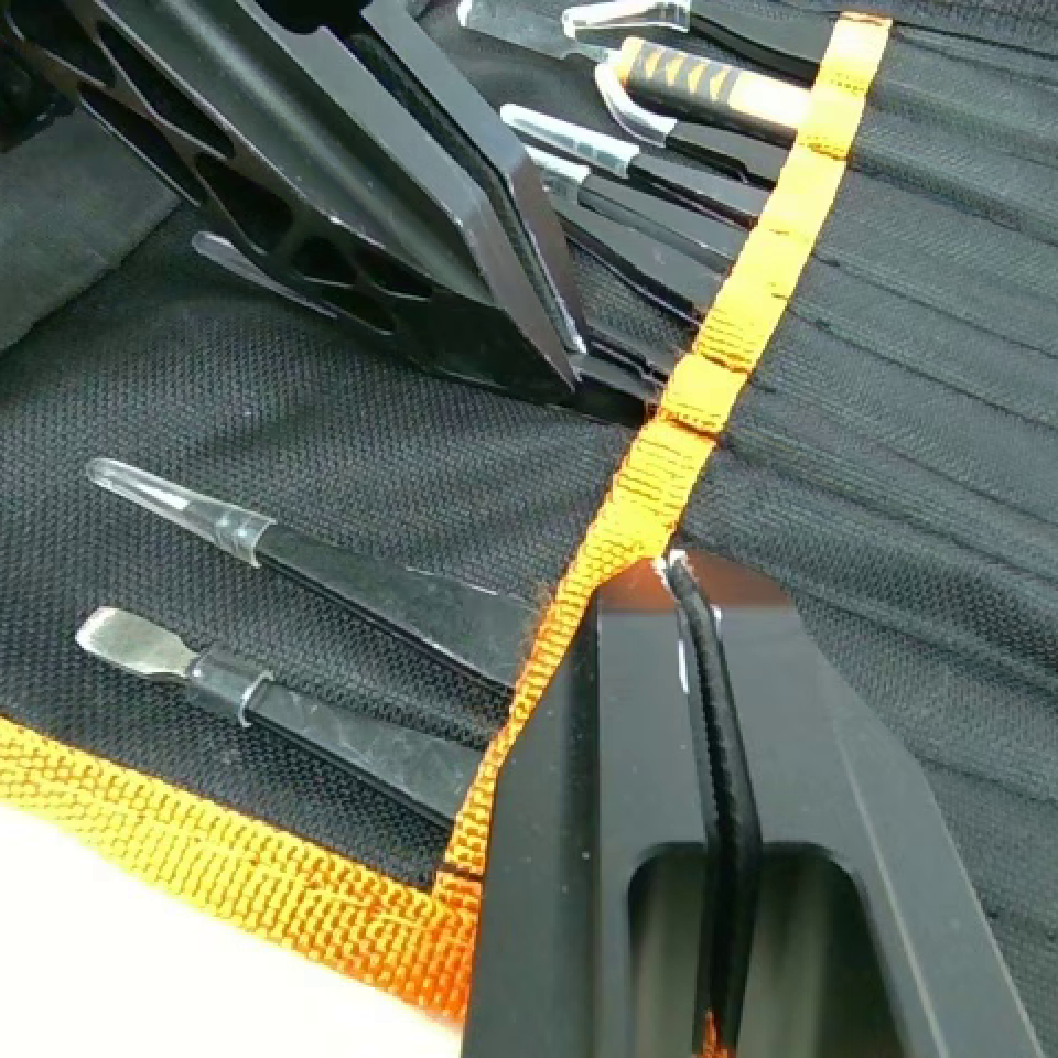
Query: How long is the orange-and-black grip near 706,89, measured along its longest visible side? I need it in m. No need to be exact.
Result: 0.04 m
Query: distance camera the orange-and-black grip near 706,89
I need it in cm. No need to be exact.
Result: 15 cm
